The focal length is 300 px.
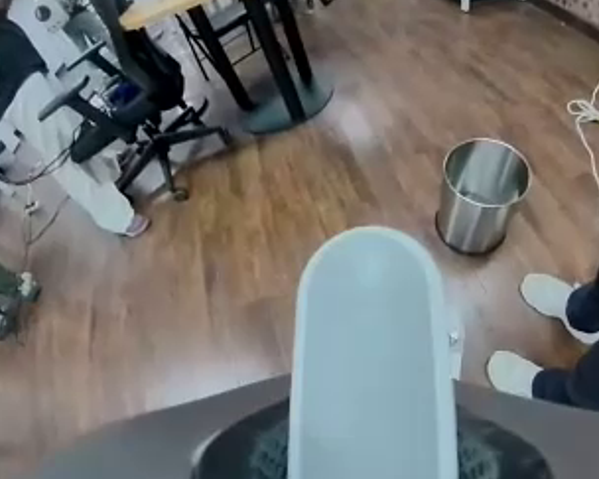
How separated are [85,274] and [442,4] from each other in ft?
9.263

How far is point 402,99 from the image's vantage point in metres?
1.262

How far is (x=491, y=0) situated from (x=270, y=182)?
2.159 m

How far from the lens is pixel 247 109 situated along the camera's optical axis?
5.153 ft

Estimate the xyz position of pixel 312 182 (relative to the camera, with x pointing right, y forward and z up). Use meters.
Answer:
(0.049, 1.190, 0.232)

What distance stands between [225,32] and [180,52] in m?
1.311

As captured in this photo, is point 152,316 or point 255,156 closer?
point 152,316

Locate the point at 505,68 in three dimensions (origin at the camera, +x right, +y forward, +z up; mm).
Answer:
(1041, 1164, 899)

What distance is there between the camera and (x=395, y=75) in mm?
1362

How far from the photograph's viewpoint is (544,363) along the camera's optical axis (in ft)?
2.051

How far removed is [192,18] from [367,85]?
2.988ft

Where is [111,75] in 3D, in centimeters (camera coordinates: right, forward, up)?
(-98.3, 130.5, 79.8)

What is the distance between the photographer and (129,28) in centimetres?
85.3

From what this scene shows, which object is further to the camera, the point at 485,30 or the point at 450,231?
the point at 485,30

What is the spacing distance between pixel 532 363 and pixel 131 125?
1.610 m

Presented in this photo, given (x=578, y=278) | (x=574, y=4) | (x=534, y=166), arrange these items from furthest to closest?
(x=574, y=4)
(x=534, y=166)
(x=578, y=278)

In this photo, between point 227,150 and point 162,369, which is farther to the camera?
point 227,150

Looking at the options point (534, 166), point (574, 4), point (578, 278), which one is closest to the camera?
point (578, 278)

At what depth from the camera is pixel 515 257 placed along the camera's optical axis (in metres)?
0.786

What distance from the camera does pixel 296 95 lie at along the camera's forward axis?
4.262ft

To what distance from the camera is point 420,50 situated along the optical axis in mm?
1415

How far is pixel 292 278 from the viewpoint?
1020 mm

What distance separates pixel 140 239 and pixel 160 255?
0.610 feet
